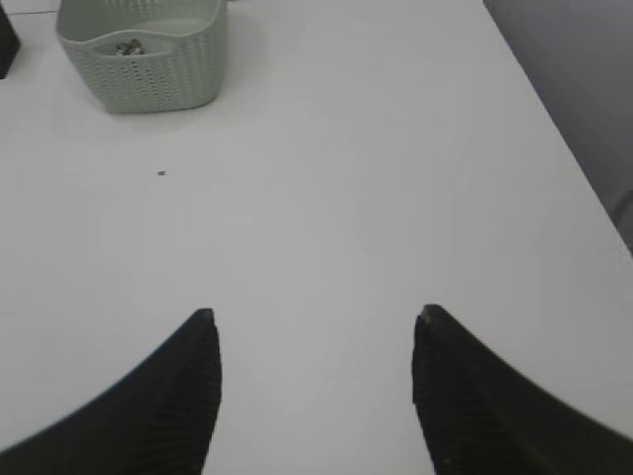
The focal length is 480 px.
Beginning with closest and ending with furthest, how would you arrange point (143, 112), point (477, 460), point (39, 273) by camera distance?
point (477, 460), point (39, 273), point (143, 112)

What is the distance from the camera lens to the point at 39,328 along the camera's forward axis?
359 millimetres

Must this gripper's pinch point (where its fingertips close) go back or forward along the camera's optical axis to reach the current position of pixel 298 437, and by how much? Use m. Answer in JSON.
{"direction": "forward", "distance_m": 0.190}

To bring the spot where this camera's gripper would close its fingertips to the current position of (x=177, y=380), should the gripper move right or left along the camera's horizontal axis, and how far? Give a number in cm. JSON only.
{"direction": "left", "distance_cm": 2.4}

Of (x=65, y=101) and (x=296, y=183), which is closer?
(x=296, y=183)

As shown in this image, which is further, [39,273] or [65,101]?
[65,101]

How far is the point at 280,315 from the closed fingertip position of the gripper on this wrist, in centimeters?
24.8

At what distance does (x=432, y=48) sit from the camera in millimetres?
566

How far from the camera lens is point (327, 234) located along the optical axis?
40.8cm

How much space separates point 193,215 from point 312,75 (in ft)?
0.723

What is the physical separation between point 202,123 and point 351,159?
159 millimetres

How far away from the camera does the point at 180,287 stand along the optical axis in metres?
0.379

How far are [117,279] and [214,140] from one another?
16.8 cm

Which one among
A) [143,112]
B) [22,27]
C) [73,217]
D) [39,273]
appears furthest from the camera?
[22,27]

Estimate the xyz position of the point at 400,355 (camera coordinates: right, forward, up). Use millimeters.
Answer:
(57, 343, -97)

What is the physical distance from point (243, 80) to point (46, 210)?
9.39 inches

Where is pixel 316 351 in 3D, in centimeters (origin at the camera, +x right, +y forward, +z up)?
(-0.2, 34.5, -9.5)

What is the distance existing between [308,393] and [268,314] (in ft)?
0.216

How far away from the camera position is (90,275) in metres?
0.386

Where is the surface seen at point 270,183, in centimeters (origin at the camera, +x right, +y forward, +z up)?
(-4.4, 44.4, 3.2)

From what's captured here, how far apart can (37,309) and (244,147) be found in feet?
0.728

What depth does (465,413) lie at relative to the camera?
0.085 m

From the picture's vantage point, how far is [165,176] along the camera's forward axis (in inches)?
17.77

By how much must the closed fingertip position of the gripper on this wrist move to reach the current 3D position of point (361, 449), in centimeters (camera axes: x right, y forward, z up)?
(2.8, 18.5, -11.9)

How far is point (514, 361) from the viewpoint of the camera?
33.9 cm

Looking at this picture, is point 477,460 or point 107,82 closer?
point 477,460

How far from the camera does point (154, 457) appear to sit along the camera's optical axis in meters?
0.074
